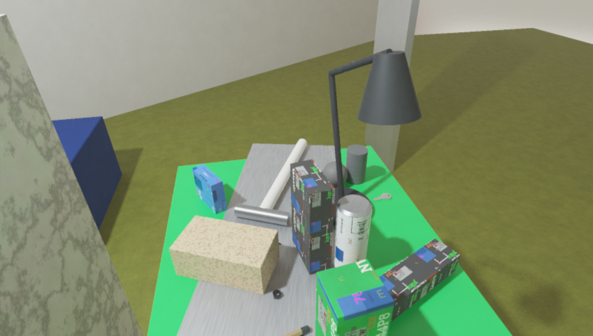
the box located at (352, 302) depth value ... 39 centimetres
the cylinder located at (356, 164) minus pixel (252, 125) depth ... -192 centimetres
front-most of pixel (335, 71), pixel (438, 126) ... Pixel (335, 71)
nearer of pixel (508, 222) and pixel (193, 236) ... Pixel (193, 236)
